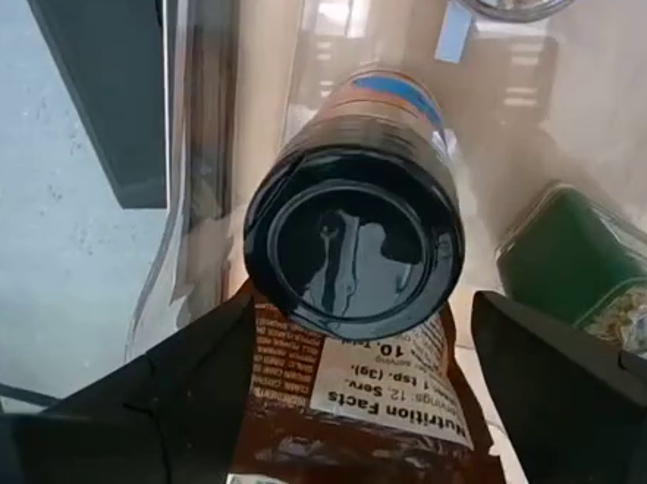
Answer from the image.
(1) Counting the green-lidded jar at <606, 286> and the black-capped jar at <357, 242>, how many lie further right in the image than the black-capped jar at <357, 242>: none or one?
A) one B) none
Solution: A)
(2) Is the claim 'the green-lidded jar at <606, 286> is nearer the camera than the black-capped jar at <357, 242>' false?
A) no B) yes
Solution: B)
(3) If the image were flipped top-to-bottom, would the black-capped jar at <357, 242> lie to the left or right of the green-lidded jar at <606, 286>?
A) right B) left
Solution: B)
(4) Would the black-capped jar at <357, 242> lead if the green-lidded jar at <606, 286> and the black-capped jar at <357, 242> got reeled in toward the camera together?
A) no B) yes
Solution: B)
